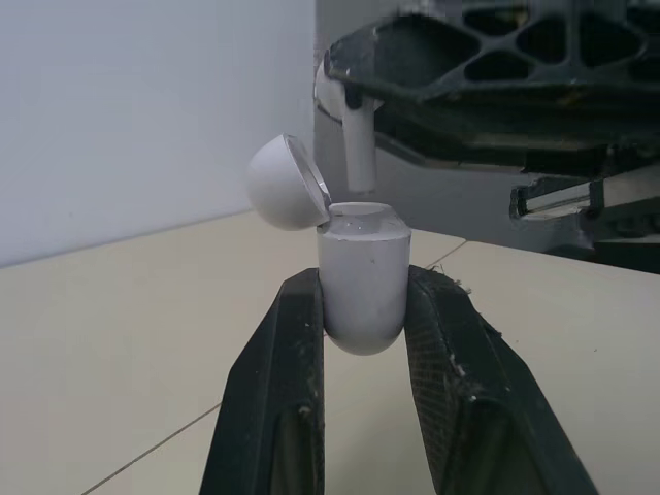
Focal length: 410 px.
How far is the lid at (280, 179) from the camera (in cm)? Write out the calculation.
Real size ≈ 1.8 cm
Endpoints: (264, 146), (304, 227)
Apparent size = √((304 - 264)² + (227 - 146)²) = 90 px
Depth = focal length × real size / apparent size = 410 × 1.8 / 90 = 8.2 cm
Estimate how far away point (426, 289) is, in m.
0.081
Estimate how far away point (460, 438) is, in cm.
6.2
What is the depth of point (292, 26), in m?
0.798
